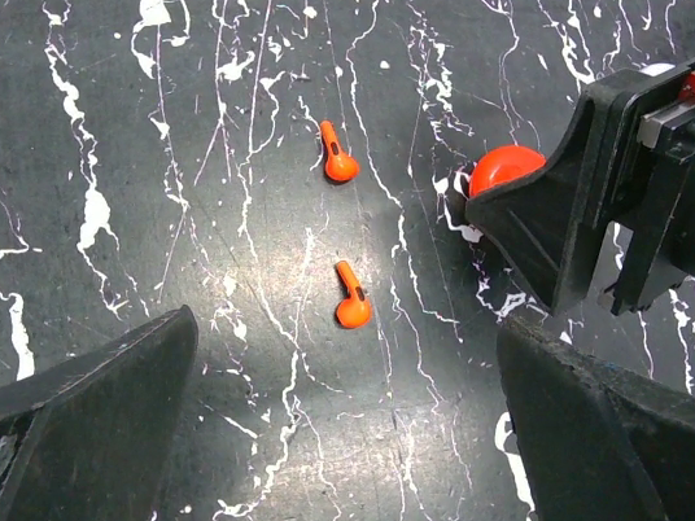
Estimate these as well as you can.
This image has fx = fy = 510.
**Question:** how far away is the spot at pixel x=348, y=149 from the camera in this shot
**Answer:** 26.7 cm.

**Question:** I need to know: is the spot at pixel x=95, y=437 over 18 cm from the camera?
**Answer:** No.

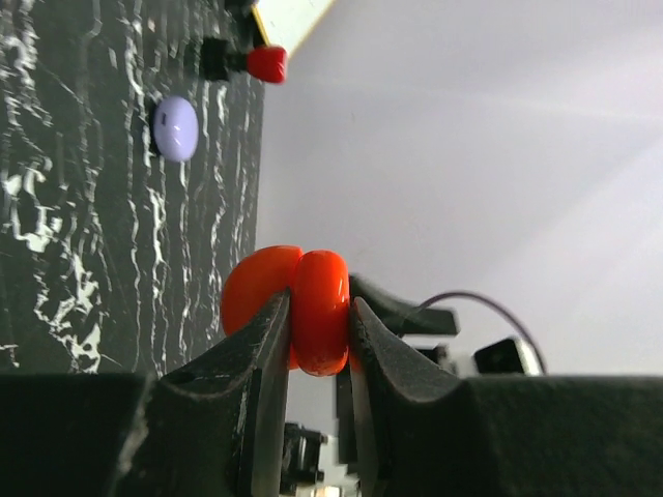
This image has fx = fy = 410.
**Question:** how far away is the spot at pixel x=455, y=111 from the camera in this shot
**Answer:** 70.4 cm.

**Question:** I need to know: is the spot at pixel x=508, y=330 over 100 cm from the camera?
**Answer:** No.

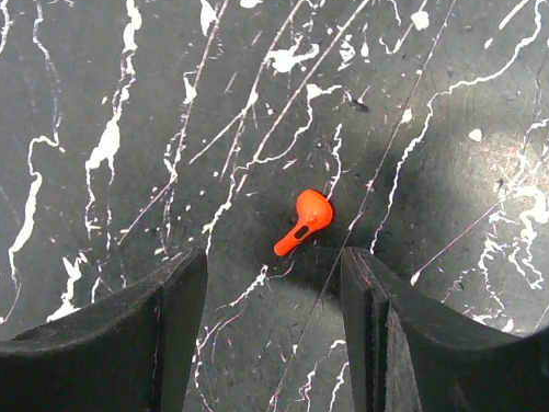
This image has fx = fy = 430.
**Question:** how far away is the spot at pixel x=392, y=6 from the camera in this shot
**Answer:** 16.4 cm.

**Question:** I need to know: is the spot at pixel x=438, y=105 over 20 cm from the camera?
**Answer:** No.

